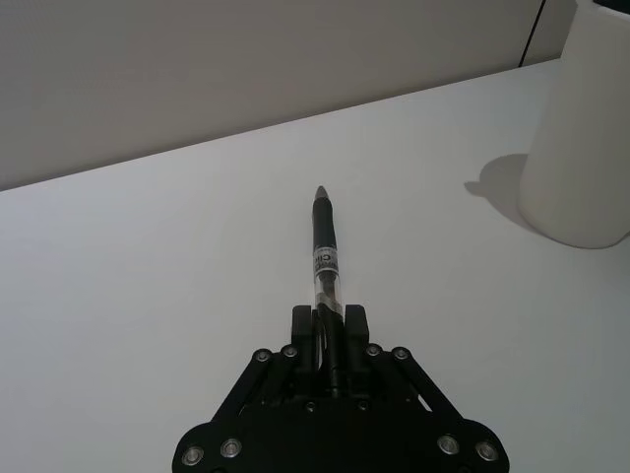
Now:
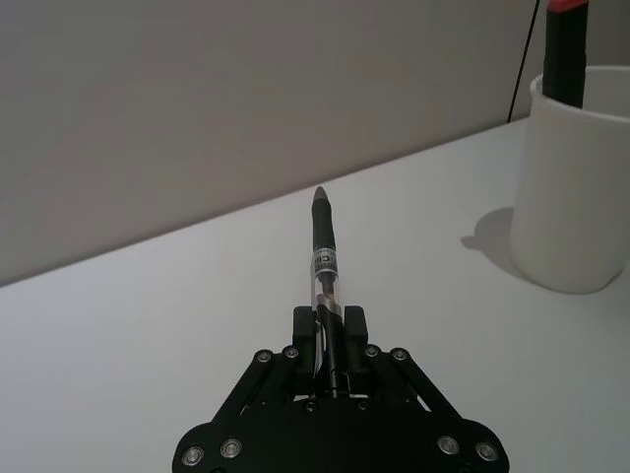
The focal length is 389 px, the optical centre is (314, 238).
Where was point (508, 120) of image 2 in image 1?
[520, 64]
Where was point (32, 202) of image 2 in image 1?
out of view
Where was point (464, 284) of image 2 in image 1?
[466, 231]
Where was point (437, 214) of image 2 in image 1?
[441, 156]
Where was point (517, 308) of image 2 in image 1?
[523, 260]
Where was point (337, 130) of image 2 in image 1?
[336, 54]
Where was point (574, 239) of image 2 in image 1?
[598, 187]
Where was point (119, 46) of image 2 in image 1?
out of view
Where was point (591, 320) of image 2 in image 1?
[601, 277]
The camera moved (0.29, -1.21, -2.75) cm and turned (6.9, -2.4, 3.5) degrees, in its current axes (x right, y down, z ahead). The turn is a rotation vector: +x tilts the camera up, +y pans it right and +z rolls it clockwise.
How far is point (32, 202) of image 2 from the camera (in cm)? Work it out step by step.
Match in image 1: out of view, so can't triangulate
Estimated depth ≈ 26.2 cm
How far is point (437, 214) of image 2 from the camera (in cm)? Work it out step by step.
Match in image 1: (441, 156)
Lens distortion: small
With the camera's turn undone = (441, 156) rotated by (-6.9, 2.4, -3.5) degrees = (453, 195)
Shift in y = 195 - 214 = -19 px
Pixels from centre = 195 - 238 = -43 px
Depth = (focal length × move down - pixels from centre × move ahead) / shift = (389 × (-1.21) - (-43) × (-2.75)) / (-19) = (-470.69 - 118.25) / (-19) = -588.94 / (-19) = 31.0 cm
